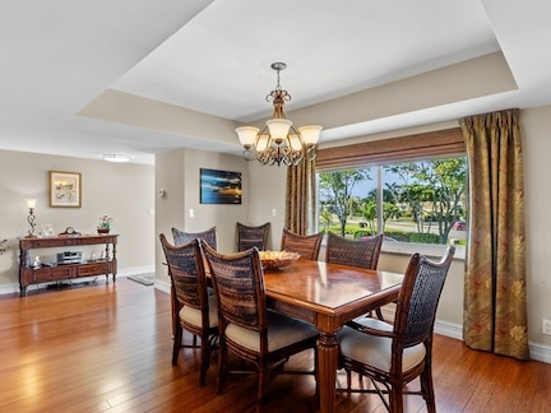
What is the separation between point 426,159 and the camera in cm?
358

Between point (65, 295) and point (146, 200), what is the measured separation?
2.32 meters

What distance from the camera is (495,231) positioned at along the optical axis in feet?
9.83

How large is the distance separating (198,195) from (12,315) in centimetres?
259

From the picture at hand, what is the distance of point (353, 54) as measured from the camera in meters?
2.62

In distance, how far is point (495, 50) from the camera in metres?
2.59

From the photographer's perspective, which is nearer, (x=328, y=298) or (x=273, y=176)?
(x=328, y=298)

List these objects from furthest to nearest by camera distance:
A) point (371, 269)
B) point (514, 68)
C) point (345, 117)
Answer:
point (345, 117), point (371, 269), point (514, 68)

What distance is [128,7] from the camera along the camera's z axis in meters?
1.51

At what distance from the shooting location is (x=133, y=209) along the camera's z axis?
616 centimetres

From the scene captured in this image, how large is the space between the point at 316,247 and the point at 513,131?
6.27 ft

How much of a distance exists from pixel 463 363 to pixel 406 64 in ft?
8.03

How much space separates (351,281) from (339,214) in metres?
2.10

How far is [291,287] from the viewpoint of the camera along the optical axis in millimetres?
2096

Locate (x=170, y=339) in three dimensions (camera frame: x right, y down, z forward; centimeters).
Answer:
(-100, 127, 306)

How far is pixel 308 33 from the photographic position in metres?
2.32

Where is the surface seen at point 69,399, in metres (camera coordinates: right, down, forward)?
(-1.34, 1.25, 2.04)

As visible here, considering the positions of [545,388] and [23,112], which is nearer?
[545,388]

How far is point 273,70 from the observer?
9.51 ft

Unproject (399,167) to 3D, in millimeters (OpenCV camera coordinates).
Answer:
(1365, -416, 3838)

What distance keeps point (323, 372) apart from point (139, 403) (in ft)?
4.01

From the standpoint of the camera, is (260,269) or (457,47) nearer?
(260,269)

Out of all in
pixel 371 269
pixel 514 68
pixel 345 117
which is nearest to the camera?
pixel 514 68
